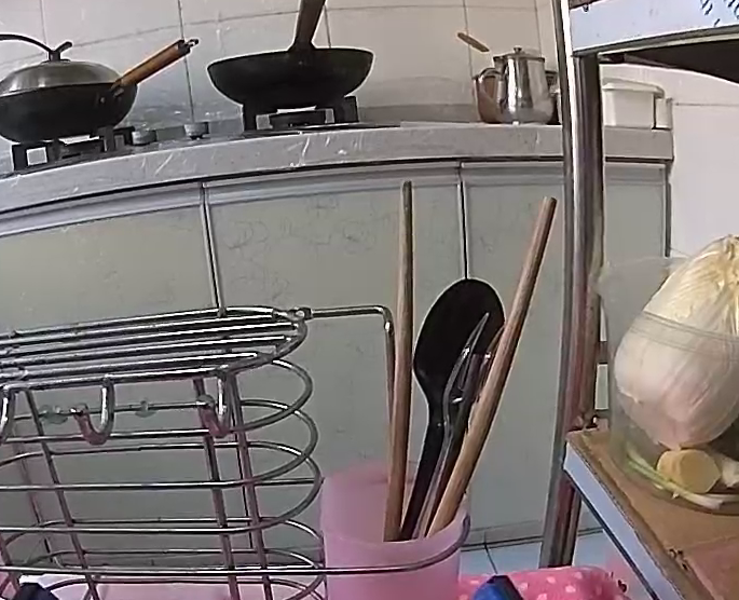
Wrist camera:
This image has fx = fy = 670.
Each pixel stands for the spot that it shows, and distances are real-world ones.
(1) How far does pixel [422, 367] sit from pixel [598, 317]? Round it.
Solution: 37cm.
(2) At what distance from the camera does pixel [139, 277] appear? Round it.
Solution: 99cm.
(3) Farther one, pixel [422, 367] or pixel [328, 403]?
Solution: Pixel [328, 403].
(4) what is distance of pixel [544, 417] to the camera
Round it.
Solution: 114cm.
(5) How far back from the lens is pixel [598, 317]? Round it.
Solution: 59cm.
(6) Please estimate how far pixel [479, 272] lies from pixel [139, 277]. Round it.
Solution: 54cm.
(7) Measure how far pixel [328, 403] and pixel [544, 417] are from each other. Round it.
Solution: 39cm.
